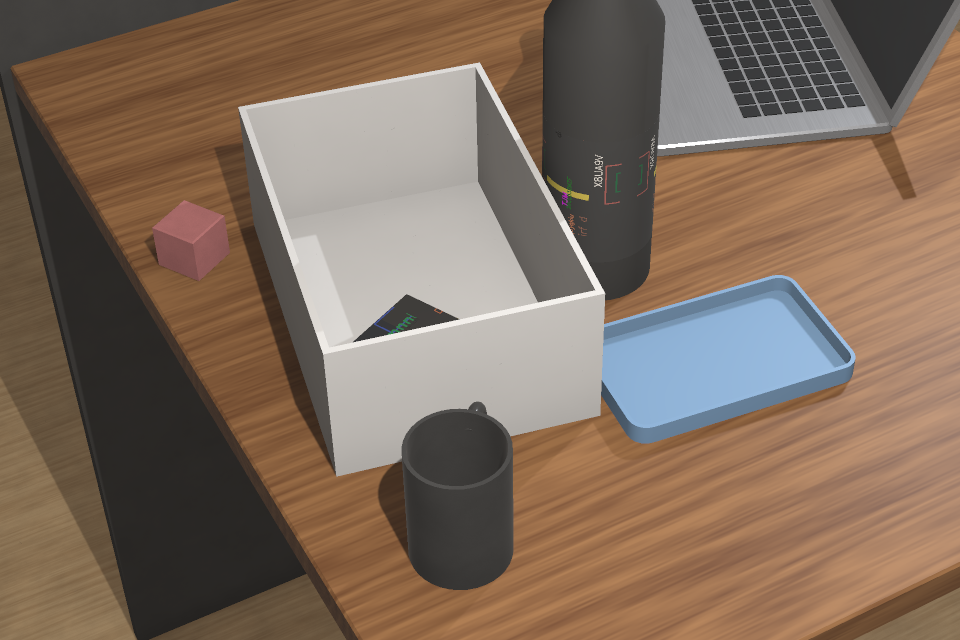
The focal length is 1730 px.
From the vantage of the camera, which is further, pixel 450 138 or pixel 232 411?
pixel 450 138

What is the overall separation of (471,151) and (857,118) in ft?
1.144

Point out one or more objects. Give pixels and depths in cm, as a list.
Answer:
- tray (719, 358): 131.6 cm

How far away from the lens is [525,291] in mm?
1377

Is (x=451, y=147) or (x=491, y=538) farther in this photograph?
(x=451, y=147)

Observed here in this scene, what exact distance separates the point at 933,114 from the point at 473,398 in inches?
22.67

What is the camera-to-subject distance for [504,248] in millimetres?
1417

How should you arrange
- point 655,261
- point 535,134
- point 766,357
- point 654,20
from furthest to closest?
point 535,134 → point 655,261 → point 766,357 → point 654,20

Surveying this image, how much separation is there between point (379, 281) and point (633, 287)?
20.3 cm

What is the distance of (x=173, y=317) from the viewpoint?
1.366m

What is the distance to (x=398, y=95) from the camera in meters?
1.402

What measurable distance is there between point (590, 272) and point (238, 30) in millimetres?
607

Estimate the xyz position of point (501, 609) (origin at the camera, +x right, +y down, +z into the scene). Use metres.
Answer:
(0.014, 0.192, 1.146)

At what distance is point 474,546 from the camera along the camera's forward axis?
113.0 centimetres

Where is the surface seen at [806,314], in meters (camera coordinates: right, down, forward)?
(0.255, -0.004, 1.351)

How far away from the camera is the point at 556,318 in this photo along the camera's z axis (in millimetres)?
1199

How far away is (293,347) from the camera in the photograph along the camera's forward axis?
133.8cm

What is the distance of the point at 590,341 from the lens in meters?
1.223
